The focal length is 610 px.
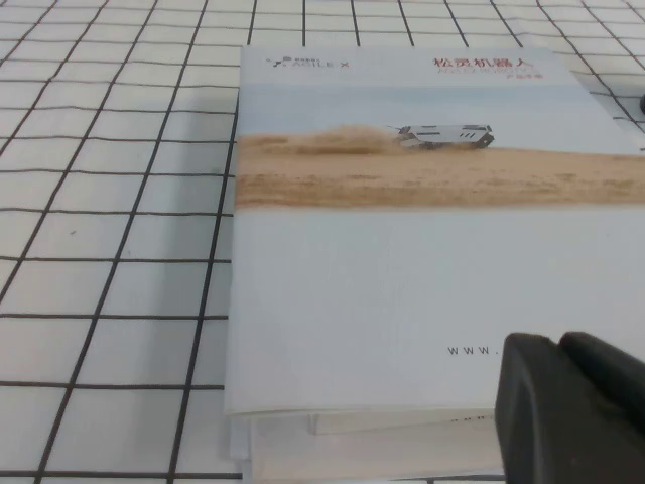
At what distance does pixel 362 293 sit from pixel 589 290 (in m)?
0.09

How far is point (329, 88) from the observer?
36.8cm

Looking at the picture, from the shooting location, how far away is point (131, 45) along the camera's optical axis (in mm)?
524

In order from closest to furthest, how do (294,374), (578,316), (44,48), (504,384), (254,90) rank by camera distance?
(504,384), (294,374), (578,316), (254,90), (44,48)

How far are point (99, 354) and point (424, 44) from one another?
0.41 meters

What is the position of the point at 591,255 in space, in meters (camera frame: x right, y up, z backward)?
(0.116, -0.002, -0.259)

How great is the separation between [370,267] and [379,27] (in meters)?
0.39

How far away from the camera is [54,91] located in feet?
1.50

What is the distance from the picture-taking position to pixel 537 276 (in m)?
0.25

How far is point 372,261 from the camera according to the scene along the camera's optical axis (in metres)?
0.25

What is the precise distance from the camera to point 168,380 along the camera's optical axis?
263 millimetres

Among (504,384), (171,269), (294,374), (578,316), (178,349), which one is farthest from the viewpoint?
(171,269)

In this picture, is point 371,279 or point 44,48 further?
point 44,48

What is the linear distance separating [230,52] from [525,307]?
37.4 cm

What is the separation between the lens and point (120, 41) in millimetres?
529

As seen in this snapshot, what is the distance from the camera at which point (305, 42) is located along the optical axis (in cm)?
54.1

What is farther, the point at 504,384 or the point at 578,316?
the point at 578,316

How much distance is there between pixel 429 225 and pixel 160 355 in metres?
0.13

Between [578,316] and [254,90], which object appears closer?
[578,316]

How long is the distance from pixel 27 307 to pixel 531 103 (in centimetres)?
29.6

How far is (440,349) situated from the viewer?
21.8 centimetres

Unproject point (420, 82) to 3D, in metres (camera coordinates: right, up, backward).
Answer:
(0.065, 0.104, -0.380)

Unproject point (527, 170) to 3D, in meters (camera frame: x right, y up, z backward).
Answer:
(0.106, 0.040, -0.307)
